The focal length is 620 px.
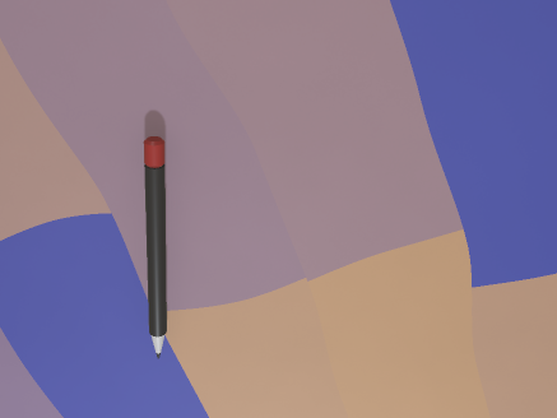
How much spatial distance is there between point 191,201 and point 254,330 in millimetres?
63

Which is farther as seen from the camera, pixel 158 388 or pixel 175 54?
pixel 158 388

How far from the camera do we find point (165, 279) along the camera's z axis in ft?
0.765

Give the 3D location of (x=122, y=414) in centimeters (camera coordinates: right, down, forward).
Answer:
(-6.9, 9.1, 27.3)

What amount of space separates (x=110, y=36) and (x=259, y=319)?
122 mm

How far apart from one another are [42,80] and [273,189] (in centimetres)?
8.6

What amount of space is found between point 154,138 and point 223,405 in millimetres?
127

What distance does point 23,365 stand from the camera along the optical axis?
0.259 meters

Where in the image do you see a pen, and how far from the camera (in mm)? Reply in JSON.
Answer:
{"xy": [156, 238], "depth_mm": 222}

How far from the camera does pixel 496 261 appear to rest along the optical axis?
235mm

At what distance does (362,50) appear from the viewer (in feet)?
0.650

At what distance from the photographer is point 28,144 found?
21.3 centimetres

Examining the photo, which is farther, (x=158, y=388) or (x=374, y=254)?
(x=158, y=388)

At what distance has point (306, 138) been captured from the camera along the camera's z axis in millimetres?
212

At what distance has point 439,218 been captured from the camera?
227 mm

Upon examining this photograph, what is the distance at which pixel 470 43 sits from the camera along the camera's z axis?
0.648ft

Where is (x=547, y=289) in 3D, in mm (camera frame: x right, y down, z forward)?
(103, 31, 241)
